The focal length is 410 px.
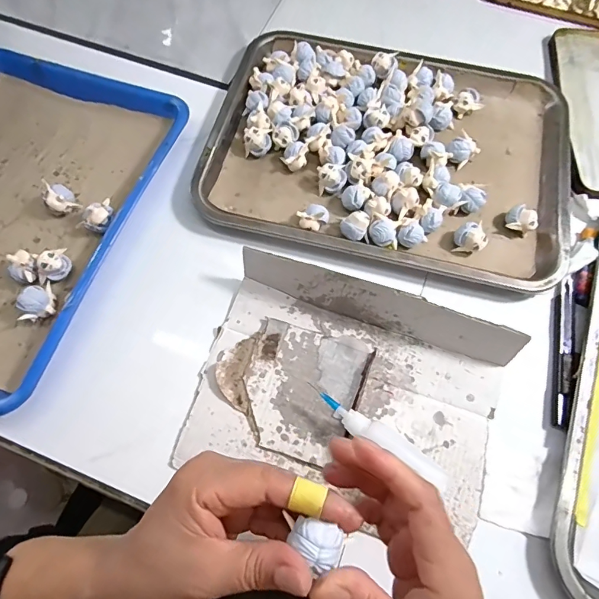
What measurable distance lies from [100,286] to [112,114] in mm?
196

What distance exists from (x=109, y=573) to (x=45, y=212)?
1.055 feet

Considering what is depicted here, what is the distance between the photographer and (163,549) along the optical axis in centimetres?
19.8

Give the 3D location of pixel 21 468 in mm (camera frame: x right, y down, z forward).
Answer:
(-645, 392, 959)

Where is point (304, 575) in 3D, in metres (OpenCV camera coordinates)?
(0.002, 0.124, 0.185)

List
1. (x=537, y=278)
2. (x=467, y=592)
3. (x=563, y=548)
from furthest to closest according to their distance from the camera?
(x=537, y=278) → (x=563, y=548) → (x=467, y=592)

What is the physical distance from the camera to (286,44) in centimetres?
45.3

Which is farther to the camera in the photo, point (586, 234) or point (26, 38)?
point (26, 38)

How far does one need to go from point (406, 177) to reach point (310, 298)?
149mm

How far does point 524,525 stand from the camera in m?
0.302

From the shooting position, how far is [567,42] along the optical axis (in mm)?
469

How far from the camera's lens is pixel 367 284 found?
318 mm

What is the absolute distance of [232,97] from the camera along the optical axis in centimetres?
42.3

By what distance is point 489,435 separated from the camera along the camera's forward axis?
1.075ft

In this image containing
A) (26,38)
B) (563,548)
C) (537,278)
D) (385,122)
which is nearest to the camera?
(563,548)

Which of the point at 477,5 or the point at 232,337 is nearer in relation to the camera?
the point at 232,337

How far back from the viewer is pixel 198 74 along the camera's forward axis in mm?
462

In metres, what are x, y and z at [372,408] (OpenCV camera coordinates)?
(0.059, 0.088, 0.331)

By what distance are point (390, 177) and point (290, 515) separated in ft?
0.967

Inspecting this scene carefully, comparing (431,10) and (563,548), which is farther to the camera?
(431,10)

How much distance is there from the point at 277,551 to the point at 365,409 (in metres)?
0.155

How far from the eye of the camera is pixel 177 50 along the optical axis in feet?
1.545

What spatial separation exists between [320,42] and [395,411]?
1.291ft
